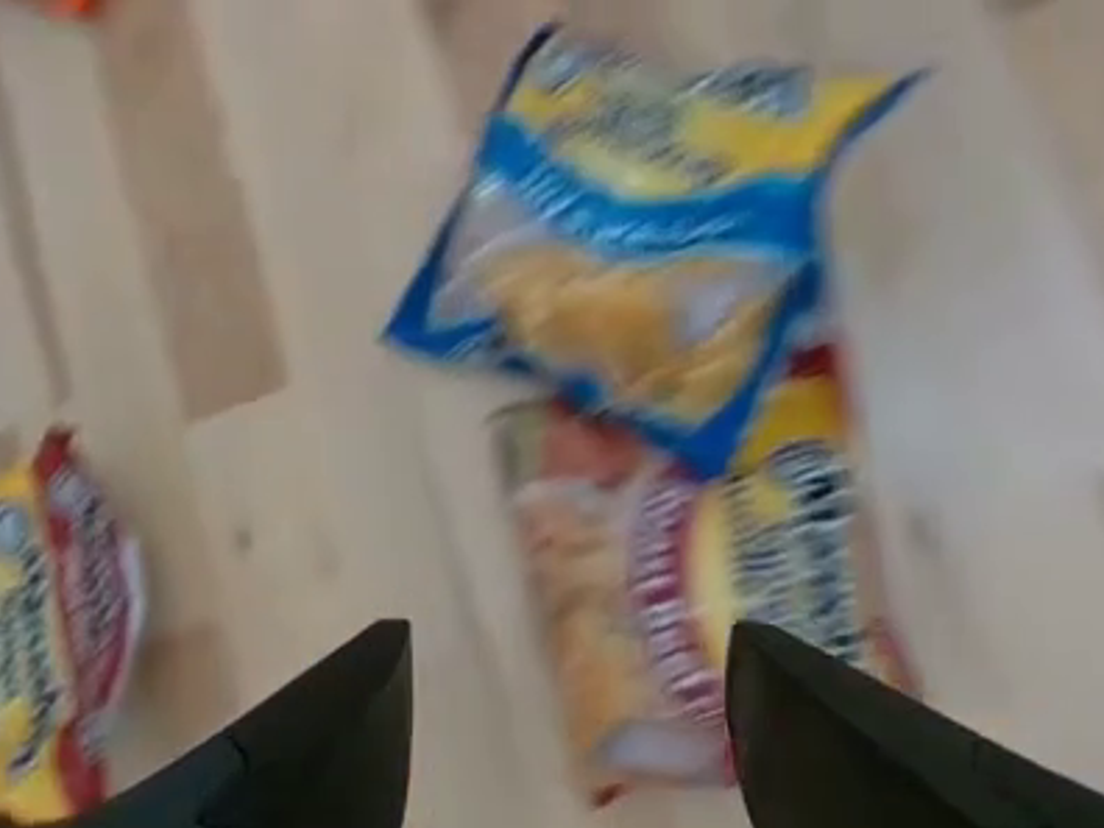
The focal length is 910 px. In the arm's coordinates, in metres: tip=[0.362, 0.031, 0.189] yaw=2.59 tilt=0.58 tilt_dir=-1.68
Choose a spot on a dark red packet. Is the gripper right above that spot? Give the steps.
Dark red packet: pixel (706, 603)
Spot straight below the gripper: (676, 655)
Error right in the picture ≈ 0.009 m
Error up in the picture ≈ 0.015 m
Picture right, in the arm's axes = (cos(yaw), sin(yaw)) = (cos(2.59), sin(2.59)) = (-0.852, 0.524)
Picture up, in the arm's axes = (-sin(yaw), cos(yaw)) = (-0.524, -0.852)
Move = error right × picture right + error up × picture up = 0.009 × (-0.852, 0.524) + 0.015 × (-0.524, -0.852) = (-0.016, -0.008) m
New position = tip + move = (0.362, 0.031) + (-0.016, -0.008) = (0.346, 0.023) m
Length of the move = √((-0.016)² + (-0.008)²) = 0.018 m
Lined up (within 0.02 m)? 0.018 < 0.02, so yes
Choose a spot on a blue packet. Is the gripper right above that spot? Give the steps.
Blue packet: pixel (634, 238)
Spot straight below the gripper: (676, 655)
Error right in the picture ≈ -0.008 m
Error up in the picture ≈ 0.117 m
Picture right, in the arm's axes = (cos(yaw), sin(yaw)) = (cos(2.59), sin(2.59)) = (-0.852, 0.524)
Picture up, in the arm's axes = (-sin(yaw), cos(yaw)) = (-0.524, -0.852)
Move = error right × picture right + error up × picture up = -0.008 × (-0.852, 0.524) + 0.117 × (-0.524, -0.852) = (-0.054, -0.104) m
New position = tip + move = (0.362, 0.031) + (-0.054, -0.104) = (0.308, -0.073) m
Length of the move = √((-0.054)² + (-0.104)²) = 0.117 m
Lined up (within 0.02 m)? 0.117 ≥ 0.02, so no
